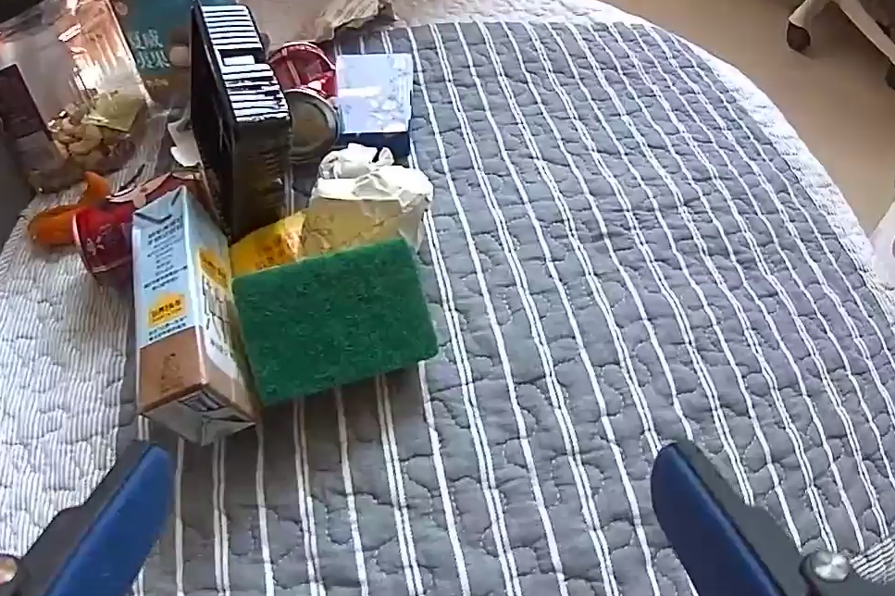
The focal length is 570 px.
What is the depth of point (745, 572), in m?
0.072
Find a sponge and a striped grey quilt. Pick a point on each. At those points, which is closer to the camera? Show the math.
Sponge: pixel (344, 316), depth ≈ 25.3 cm
Striped grey quilt: pixel (422, 579), depth ≈ 22.5 cm
Comparison: 22.5 < 25.3
Answer: striped grey quilt
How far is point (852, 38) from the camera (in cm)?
110.2
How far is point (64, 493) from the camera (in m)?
0.246
